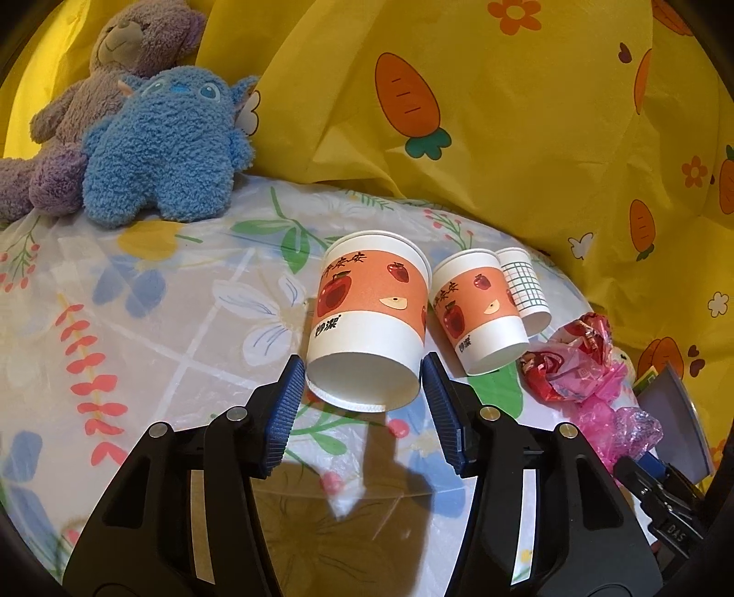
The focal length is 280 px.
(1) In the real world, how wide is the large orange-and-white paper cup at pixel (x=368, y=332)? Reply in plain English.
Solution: The width of the large orange-and-white paper cup at pixel (x=368, y=332) is 5.2 centimeters.
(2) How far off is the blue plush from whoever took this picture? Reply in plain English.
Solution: The estimated depth of the blue plush from the camera is 18.3 centimeters.
